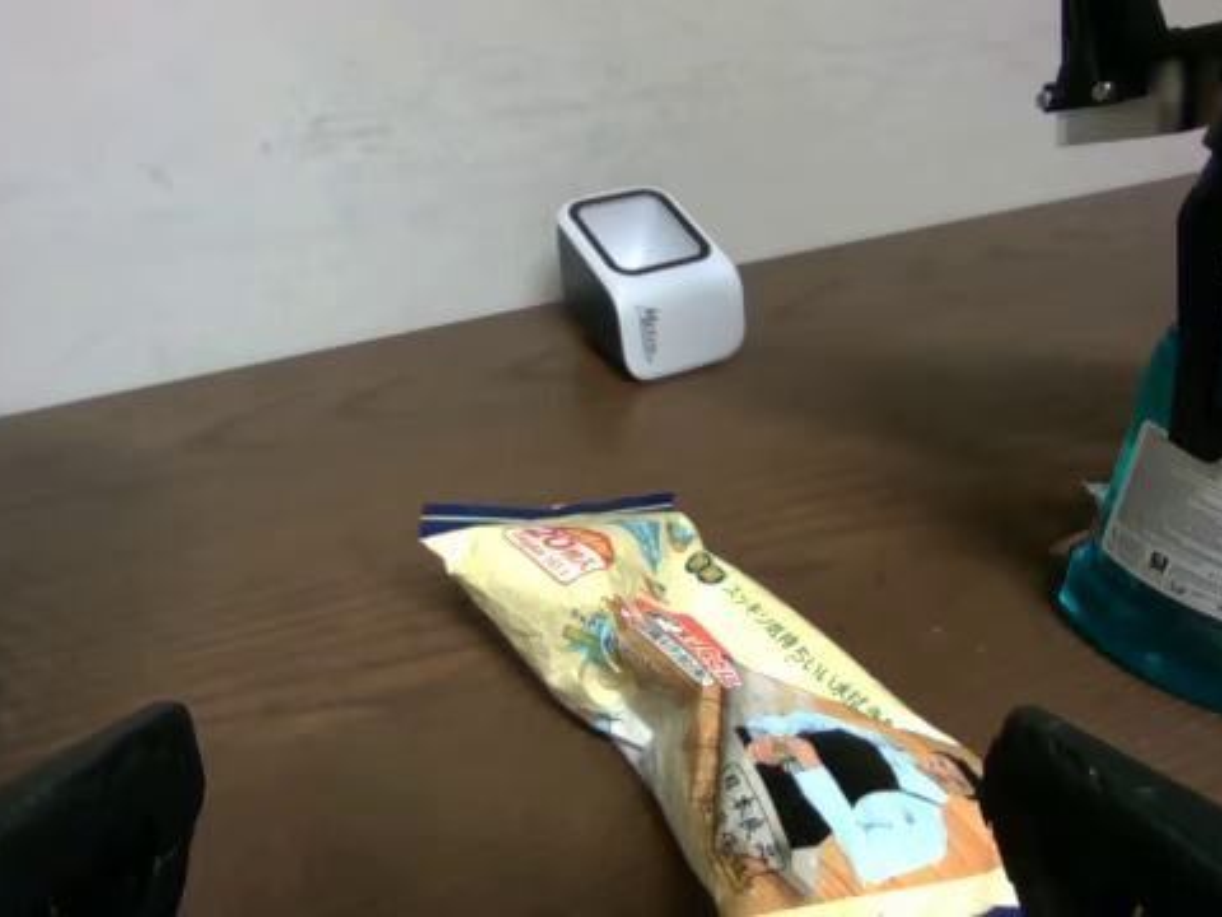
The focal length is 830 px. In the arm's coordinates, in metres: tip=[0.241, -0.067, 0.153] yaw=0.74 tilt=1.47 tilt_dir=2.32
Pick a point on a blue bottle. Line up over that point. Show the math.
Blue bottle: at (1205, 564)
Where the gripper would land: below the picture
Gap right in the picture ≈ 0.195 m
Gap up in the picture ≈ 0.143 m
Picture right, in the arm's axes = (cos(yaw), sin(yaw)) = (cos(0.74), sin(0.74)) = (0.738, 0.674)
Picture up, in the arm's axes = (-sin(yaw), cos(yaw)) = (-0.674, 0.738)
Move = gap right · picture right + gap up · picture up = 0.195 · (0.738, 0.674) + 0.143 · (-0.674, 0.738) = (0.048, 0.237) m
Goal = tip + move = (0.241, -0.067) + (0.048, 0.237) = (0.289, 0.170) m
Distance to move = √(0.048² + 0.237²) = 0.242 m
Lined up before the move (within 0.02 m)? 0.242 ≥ 0.02, so no
